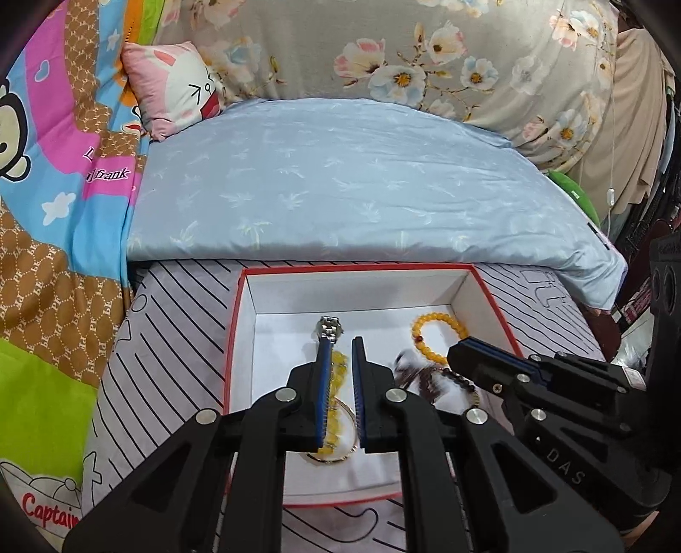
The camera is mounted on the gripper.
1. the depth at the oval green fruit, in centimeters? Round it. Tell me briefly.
I'd need a view that shows the oval green fruit, and this one doesn't.
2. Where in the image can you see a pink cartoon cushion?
(x=170, y=89)
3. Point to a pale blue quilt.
(x=341, y=183)
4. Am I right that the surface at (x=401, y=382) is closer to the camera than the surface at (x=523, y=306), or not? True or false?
True
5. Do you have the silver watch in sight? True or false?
True
